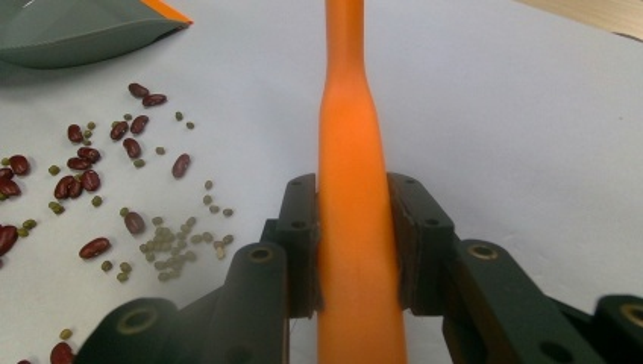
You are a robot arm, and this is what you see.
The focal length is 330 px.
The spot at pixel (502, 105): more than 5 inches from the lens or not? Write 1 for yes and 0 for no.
1

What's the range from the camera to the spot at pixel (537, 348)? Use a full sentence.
The camera's distance to the spot at pixel (537, 348) comes out to 1.8 inches.

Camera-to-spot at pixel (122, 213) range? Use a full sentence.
By my estimate, the spot at pixel (122, 213) is 7.0 inches from the camera.

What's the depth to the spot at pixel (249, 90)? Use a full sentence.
The spot at pixel (249, 90) is at a depth of 9.0 inches.

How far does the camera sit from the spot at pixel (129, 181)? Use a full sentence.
The camera sees the spot at pixel (129, 181) at a depth of 7.6 inches.

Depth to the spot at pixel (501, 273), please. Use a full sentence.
From the lens, the spot at pixel (501, 273) is about 2.4 inches away.

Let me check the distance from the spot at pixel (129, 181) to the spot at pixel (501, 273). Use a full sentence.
From the spot at pixel (129, 181) to the spot at pixel (501, 273) it is 7.8 inches.

